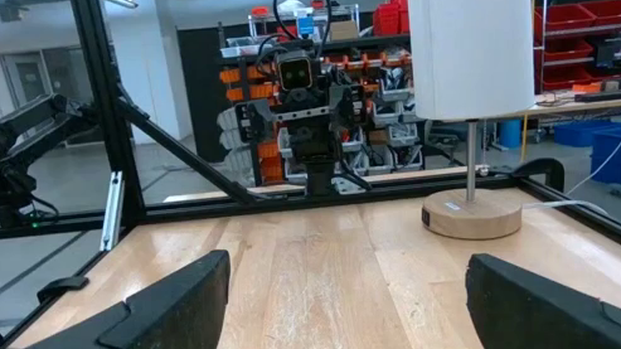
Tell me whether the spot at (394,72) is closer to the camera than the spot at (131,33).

Yes

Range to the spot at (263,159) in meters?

2.89

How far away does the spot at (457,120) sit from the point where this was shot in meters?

0.53

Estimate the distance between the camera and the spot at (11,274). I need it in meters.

2.62

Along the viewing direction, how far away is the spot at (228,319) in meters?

0.43

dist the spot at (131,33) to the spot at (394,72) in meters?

3.95

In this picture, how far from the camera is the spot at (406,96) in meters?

2.29

